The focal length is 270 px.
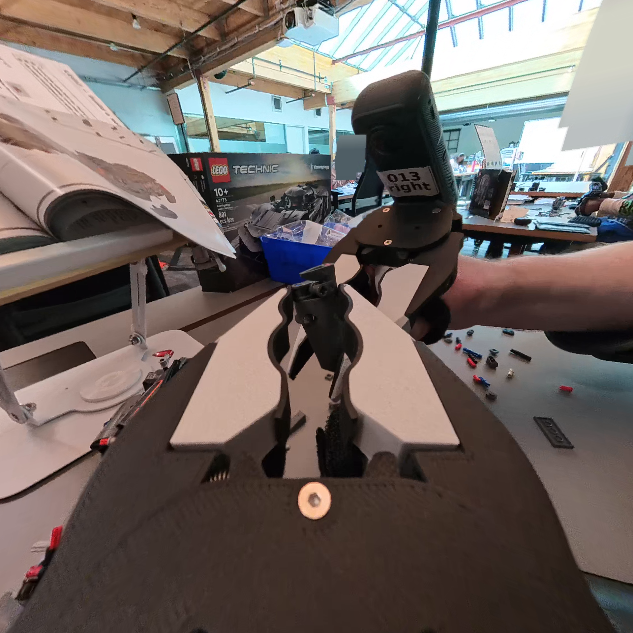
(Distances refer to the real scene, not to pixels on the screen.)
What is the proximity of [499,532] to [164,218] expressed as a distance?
340mm

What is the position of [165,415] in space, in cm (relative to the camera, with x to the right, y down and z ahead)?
(-3.9, 2.6, 6.9)

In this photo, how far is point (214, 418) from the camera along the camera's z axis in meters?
0.068

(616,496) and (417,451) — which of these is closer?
(417,451)

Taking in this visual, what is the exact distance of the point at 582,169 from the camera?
3948 mm

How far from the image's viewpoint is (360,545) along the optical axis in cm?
4.4

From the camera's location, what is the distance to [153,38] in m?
4.825

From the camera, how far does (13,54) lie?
1.042 feet

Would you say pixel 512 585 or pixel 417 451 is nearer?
pixel 512 585

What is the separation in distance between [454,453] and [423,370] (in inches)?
1.03

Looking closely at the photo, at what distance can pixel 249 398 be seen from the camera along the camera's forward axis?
0.241ft

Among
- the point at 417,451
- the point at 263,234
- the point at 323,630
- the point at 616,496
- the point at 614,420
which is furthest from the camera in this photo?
the point at 263,234

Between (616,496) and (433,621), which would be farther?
(616,496)

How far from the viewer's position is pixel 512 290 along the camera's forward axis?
0.764ft

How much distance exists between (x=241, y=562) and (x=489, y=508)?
1.83 inches

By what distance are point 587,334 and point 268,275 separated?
0.559 metres

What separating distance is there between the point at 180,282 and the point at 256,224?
2.541 m

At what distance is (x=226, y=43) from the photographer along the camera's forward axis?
4.759 m

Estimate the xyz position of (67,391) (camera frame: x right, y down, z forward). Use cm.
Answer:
(-29.9, 9.0, 31.8)

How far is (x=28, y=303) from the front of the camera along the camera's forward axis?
2.847ft

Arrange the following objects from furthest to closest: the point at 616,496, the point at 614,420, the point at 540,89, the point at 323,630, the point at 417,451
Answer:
the point at 540,89 > the point at 614,420 > the point at 616,496 > the point at 417,451 > the point at 323,630

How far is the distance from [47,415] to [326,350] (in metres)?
0.333

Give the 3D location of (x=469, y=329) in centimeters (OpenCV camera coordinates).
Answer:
(23.6, 2.0, 41.0)
